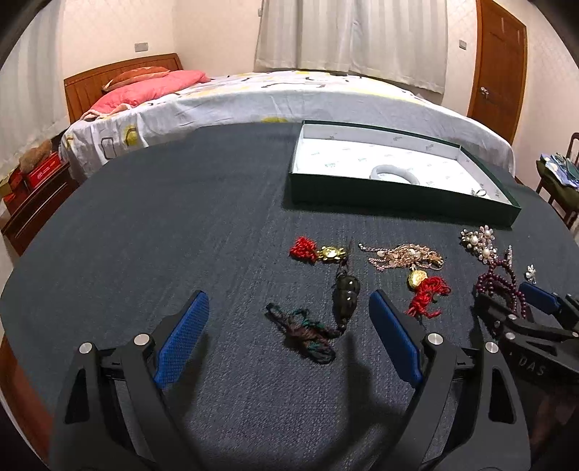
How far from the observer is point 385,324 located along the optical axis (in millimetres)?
88

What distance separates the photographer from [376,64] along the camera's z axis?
1.322 meters

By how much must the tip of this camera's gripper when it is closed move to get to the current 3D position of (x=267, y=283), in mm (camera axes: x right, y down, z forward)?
(-16, 1, 30)

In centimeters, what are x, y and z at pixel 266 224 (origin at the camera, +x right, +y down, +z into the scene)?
(-2.2, -1.0, 20.8)

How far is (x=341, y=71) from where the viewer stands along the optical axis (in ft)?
4.679

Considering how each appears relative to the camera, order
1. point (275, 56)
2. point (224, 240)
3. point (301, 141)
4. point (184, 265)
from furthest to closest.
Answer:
point (275, 56) → point (301, 141) → point (224, 240) → point (184, 265)

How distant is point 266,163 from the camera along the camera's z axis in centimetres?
30.0

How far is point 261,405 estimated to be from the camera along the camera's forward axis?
0.318 ft

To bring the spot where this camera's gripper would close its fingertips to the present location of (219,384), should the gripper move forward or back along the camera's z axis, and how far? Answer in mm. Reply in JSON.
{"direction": "back", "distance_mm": 26}

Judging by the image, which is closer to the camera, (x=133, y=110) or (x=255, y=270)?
(x=255, y=270)

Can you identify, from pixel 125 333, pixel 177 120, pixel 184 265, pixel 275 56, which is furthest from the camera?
pixel 275 56

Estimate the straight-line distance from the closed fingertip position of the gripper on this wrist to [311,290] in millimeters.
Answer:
30

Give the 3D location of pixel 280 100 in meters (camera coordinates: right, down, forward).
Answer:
(-0.025, -0.363, 0.529)

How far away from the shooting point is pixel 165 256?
17.7 centimetres

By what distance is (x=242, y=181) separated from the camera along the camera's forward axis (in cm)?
26.5

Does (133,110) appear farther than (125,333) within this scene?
Yes

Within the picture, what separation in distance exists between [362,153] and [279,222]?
209 millimetres

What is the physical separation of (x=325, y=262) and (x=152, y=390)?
14.8 cm

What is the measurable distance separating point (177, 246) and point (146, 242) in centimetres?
4.1

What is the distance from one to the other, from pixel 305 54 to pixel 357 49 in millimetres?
438

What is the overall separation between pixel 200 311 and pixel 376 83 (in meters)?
1.500

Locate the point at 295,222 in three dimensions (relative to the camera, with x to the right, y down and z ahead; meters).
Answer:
(0.005, -0.011, 0.208)

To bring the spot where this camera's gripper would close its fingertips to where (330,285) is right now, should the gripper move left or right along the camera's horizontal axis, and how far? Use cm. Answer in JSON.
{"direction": "right", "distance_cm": 2.9}

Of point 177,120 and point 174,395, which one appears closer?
point 174,395

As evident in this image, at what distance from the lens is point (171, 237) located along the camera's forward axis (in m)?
0.195

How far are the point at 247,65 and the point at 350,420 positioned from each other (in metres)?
2.213

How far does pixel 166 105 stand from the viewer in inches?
22.38
